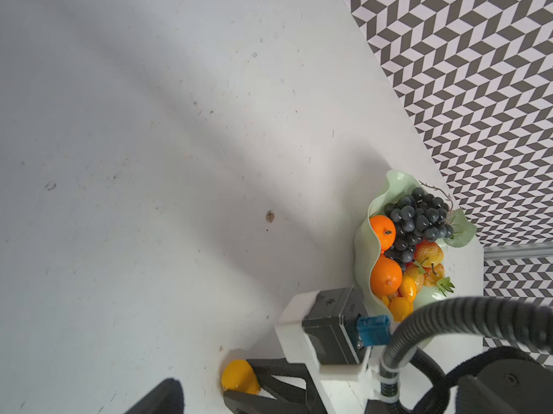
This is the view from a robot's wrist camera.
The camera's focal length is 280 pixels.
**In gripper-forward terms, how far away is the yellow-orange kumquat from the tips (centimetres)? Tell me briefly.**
9.3 centimeters or so.

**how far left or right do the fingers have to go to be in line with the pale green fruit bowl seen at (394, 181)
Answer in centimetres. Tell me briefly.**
Best guess: 12.4 centimeters to the right.

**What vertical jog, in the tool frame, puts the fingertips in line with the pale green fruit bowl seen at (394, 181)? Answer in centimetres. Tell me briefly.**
Move 3.6 centimeters down.

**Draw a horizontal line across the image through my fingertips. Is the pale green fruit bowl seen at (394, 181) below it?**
No.

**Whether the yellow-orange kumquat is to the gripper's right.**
no

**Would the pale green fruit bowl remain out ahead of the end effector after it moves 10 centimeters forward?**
yes

